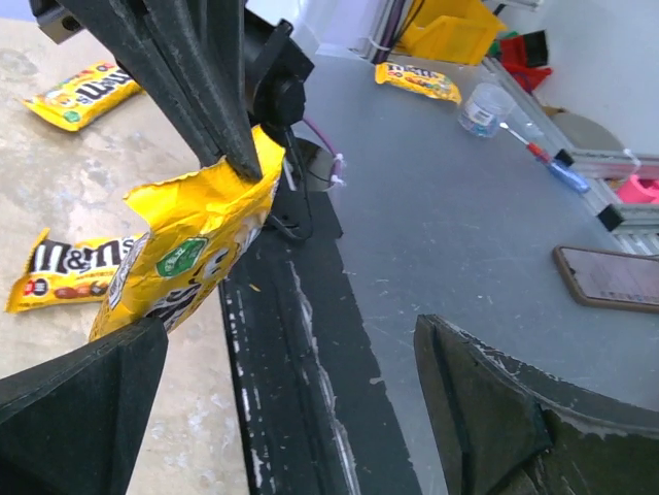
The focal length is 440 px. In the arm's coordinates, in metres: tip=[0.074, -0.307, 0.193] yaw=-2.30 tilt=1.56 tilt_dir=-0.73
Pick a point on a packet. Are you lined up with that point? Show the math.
Packet: pixel (99, 88)
Spot straight below the gripper: (232, 479)
Gap right in the image ≈ -0.185 m
Gap up in the image ≈ 0.355 m
Image right, in the arm's axes = (cos(yaw), sin(yaw)) = (cos(-2.30), sin(-2.30)) = (-0.666, -0.746)
Image up, in the arm's axes = (-sin(yaw), cos(yaw)) = (0.746, -0.666)
Move = gap right × image right + gap up × image up = -0.185 × (-0.666, -0.746) + 0.355 × (0.746, -0.666) = (0.388, -0.098) m
Goal = tip + move = (0.074, -0.307) + (0.388, -0.098) = (0.462, -0.405) m
Length of the move = √(0.388² + (-0.098)²) = 0.400 m
Lined up (within 0.02 m)? 0.400 ≥ 0.02, so no
